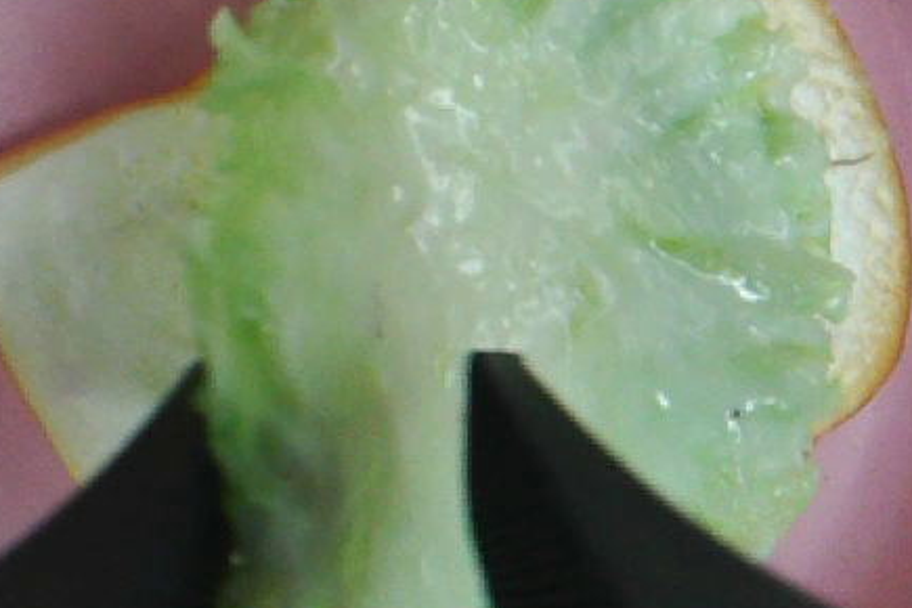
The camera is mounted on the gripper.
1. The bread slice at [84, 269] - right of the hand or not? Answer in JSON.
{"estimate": false}
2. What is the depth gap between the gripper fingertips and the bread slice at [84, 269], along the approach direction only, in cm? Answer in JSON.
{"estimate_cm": 1.7}
